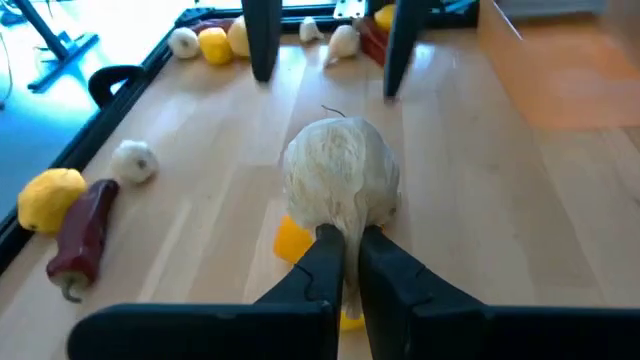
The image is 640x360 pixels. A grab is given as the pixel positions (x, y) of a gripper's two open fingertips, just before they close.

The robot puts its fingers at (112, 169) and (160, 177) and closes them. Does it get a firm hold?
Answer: Yes

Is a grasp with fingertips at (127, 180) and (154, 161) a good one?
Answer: No

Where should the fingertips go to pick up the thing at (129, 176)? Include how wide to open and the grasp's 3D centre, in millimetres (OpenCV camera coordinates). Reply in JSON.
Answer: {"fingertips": [[115, 193], [164, 148]], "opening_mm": 74, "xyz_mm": [-204, -15, 362]}

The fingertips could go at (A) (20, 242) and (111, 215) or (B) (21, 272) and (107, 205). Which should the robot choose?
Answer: A

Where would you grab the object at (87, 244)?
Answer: [[20, 242], [111, 211]]

